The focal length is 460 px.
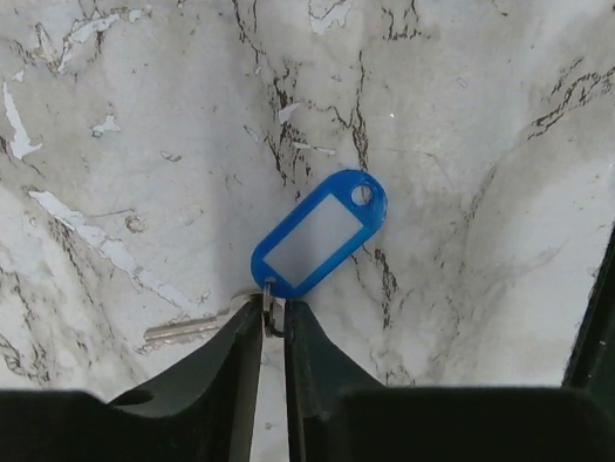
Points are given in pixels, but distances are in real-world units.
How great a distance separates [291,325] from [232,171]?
0.047 metres

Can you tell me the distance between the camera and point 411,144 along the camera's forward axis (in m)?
0.130

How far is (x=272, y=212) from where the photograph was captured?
0.139 meters

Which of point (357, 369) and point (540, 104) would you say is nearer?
point (357, 369)

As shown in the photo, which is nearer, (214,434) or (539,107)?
(214,434)

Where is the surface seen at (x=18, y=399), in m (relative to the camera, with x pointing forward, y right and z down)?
(0.032, -0.021, 0.012)

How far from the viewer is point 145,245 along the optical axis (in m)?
0.143

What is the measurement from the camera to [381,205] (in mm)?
137

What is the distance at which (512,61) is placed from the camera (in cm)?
12.1

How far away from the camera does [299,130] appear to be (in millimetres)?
129

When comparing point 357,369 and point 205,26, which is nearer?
point 357,369

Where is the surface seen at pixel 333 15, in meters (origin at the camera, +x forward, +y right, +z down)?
(0.117, 0.006, -0.054)

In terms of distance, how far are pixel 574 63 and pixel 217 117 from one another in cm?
9.5

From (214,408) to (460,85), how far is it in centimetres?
10.2

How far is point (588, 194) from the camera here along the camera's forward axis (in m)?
0.136

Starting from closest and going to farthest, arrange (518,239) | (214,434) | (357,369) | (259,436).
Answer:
(214,434)
(357,369)
(518,239)
(259,436)

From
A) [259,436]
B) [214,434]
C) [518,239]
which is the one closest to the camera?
[214,434]

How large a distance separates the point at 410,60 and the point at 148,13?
6.8 centimetres

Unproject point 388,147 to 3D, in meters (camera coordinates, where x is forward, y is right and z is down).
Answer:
(0.130, 0.023, -0.023)

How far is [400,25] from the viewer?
118mm

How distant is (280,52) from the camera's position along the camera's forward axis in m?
0.120

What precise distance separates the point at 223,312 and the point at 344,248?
1.85 inches

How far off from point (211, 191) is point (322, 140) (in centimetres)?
3.6
